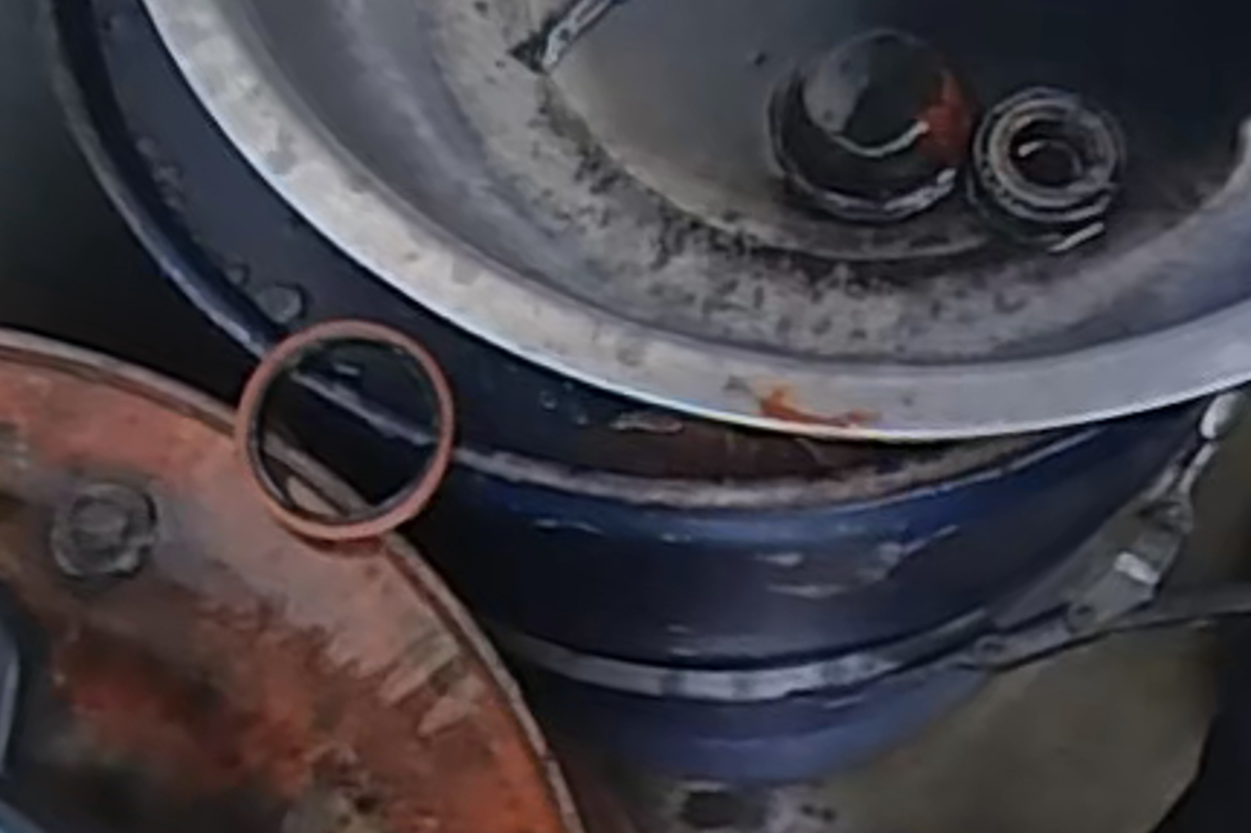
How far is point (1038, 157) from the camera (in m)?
0.592
